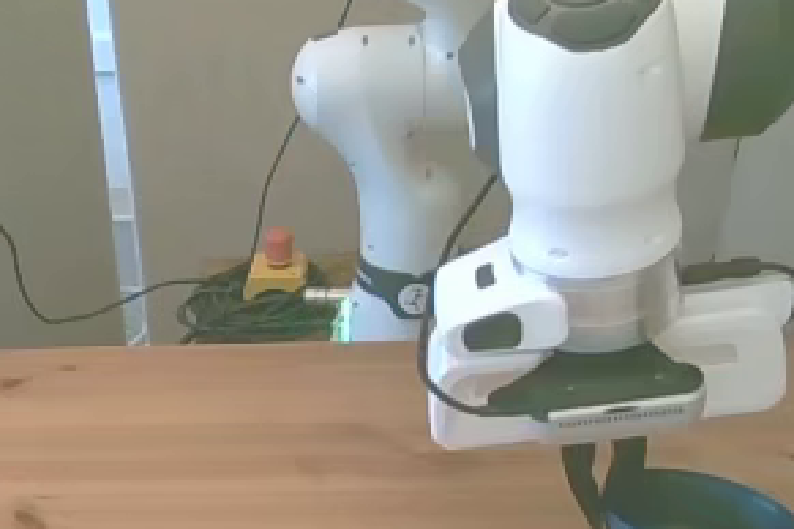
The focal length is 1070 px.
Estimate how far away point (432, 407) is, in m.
0.613
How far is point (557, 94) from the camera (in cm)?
47.3
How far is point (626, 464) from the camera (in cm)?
64.3
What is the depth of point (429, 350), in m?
0.608
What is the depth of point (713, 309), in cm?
56.4
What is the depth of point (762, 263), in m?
0.557
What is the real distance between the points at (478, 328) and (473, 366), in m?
0.030
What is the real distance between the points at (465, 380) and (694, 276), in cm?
13.1
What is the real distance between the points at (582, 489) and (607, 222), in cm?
20.6
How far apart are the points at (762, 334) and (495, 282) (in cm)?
14.3
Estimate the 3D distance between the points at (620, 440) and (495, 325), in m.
0.130
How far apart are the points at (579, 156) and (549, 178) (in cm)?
1.8
